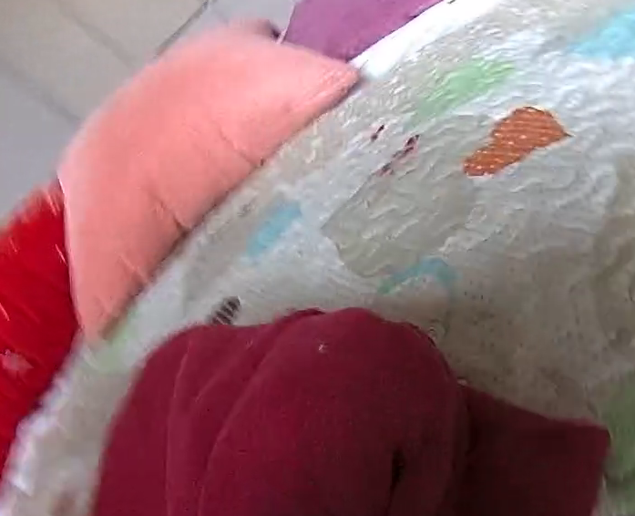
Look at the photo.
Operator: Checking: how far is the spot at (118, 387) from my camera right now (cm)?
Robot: Roughly 49.8 centimeters.
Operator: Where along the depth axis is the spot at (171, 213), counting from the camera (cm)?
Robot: That's 59.6 centimeters.
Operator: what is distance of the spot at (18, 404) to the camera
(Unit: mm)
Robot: 667 millimeters from the camera.
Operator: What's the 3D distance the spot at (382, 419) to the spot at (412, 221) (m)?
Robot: Approximately 0.207 meters.
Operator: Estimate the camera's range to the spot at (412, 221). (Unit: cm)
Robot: Roughly 31.3 centimeters from the viewpoint.
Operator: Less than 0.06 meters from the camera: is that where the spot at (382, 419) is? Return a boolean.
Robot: false
